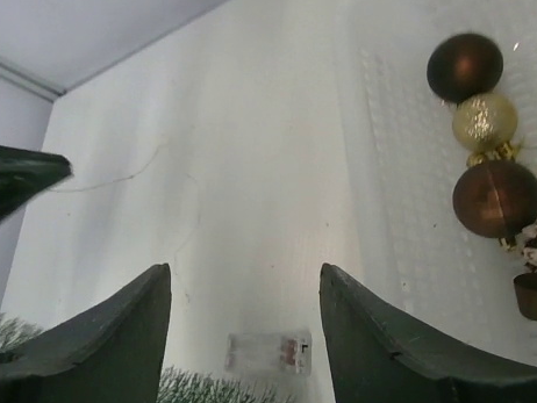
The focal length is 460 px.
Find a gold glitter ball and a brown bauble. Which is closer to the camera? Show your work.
Gold glitter ball: at (484, 123), depth ≈ 28.2 cm
Brown bauble: at (496, 196), depth ≈ 25.5 cm
Depths: 25.5 < 28.2
Answer: brown bauble
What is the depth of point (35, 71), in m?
0.862
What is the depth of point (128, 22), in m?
0.691
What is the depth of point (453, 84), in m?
0.298
